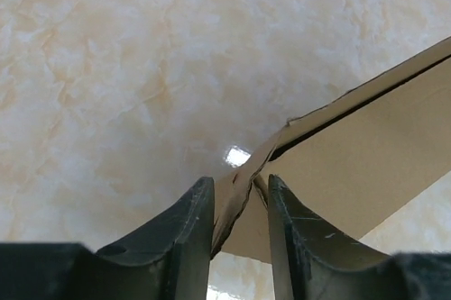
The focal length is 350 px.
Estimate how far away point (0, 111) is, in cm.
33.2
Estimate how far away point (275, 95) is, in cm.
40.6
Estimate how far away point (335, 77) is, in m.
0.434
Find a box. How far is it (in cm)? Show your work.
Pixel: (355, 158)
Edges: (350, 91), (411, 198)
Apparent size = √((411 - 350)² + (198 - 91)²) = 123 px
Physical size ≈ 7.2 cm
Depth = focal length · physical size / apparent size = 350 · 7.2 / 123 = 20.5 cm
